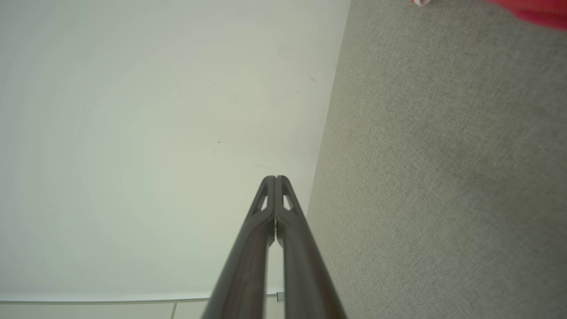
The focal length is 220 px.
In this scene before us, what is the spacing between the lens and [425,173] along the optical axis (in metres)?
0.157

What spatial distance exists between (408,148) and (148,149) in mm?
635

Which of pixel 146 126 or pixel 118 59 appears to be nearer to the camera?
pixel 118 59

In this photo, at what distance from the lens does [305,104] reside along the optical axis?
0.560m

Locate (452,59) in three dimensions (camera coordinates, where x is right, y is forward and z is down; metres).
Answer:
(0.109, 0.136, -0.064)

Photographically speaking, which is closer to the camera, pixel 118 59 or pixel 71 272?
pixel 118 59

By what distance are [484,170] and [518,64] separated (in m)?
0.056

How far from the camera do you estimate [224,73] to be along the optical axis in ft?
1.669

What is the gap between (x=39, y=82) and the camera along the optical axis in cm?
47.0

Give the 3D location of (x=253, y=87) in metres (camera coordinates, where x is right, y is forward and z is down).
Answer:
(-0.071, 0.530, -0.172)

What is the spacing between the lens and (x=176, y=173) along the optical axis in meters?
0.652

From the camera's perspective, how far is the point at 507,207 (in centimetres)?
10.6

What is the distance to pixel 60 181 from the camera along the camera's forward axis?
0.616 m

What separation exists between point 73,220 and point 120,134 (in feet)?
1.325

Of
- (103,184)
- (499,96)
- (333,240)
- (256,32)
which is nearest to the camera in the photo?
(499,96)

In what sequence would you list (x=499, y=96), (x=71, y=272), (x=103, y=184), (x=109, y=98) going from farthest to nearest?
1. (x=71, y=272)
2. (x=103, y=184)
3. (x=109, y=98)
4. (x=499, y=96)

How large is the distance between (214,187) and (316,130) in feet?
1.198

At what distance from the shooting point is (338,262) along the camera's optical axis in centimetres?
32.0

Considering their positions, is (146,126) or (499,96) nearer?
(499,96)

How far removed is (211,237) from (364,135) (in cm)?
75.0

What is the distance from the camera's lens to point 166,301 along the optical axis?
0.943 m

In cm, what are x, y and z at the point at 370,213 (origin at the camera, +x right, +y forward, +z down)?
(9.4, 23.2, 5.8)

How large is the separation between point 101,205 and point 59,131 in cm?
26.7
